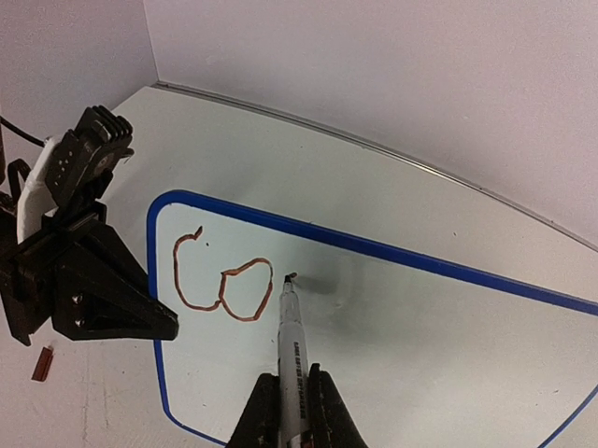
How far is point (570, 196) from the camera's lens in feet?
1.259

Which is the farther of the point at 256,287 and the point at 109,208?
the point at 109,208

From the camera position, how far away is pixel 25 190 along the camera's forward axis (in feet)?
0.440

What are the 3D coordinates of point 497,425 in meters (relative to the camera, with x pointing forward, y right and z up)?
(0.157, 0.139, -0.135)

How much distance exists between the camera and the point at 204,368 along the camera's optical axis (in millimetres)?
190

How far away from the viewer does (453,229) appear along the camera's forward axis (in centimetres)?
39.9

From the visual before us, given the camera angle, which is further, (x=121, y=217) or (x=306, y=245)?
(x=121, y=217)

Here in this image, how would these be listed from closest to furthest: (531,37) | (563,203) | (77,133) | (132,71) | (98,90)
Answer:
(77,133), (531,37), (563,203), (98,90), (132,71)

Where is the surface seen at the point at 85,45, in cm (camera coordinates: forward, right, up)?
(44.3, -37.8, 33.0)

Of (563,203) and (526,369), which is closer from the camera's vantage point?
(526,369)

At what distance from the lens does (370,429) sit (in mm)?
180

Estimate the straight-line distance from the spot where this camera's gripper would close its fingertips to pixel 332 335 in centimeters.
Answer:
6.5

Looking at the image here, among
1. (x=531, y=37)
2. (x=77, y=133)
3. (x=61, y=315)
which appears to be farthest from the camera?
(x=531, y=37)

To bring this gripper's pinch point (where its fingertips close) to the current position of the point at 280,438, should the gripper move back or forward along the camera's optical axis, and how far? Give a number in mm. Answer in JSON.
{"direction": "back", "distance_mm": 26}

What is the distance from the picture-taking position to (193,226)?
15.2cm

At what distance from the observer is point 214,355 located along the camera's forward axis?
18.2 cm

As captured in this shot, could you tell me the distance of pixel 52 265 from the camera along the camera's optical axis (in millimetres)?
144

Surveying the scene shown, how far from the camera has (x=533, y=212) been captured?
440 millimetres

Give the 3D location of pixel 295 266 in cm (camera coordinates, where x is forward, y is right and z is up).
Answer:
(14.6, 0.2, -1.9)

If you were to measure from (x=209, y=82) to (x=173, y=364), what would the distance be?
562mm

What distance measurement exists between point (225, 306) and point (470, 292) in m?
0.123

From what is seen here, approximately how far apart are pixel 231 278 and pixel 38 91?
0.532 metres

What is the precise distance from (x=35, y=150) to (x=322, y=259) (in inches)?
22.31

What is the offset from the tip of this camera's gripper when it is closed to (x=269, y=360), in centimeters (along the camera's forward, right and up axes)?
(7.9, -1.5, -2.6)

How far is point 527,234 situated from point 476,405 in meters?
0.357

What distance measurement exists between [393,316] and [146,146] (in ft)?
1.574

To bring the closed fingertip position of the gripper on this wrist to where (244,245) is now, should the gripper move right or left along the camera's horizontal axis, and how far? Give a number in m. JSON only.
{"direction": "left", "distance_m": 0.024}
